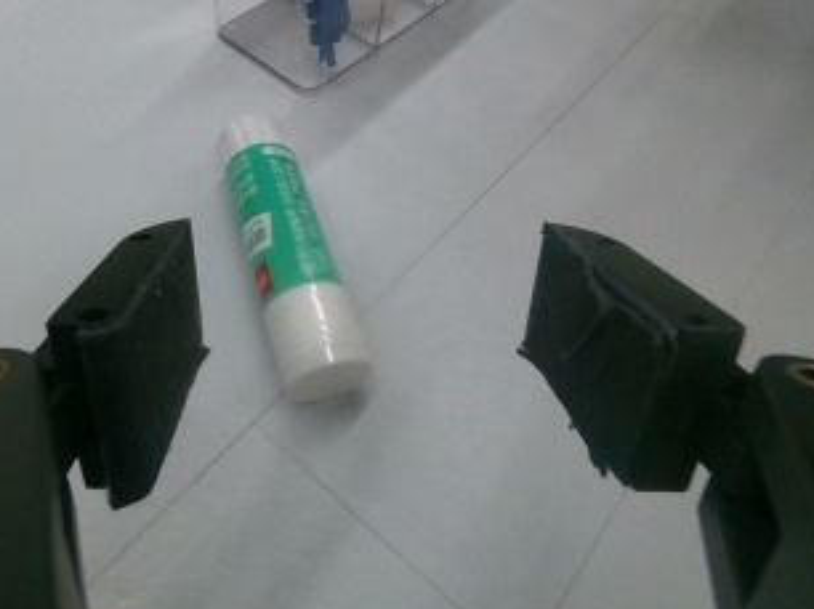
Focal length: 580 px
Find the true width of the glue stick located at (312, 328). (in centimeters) 2.3 centimeters
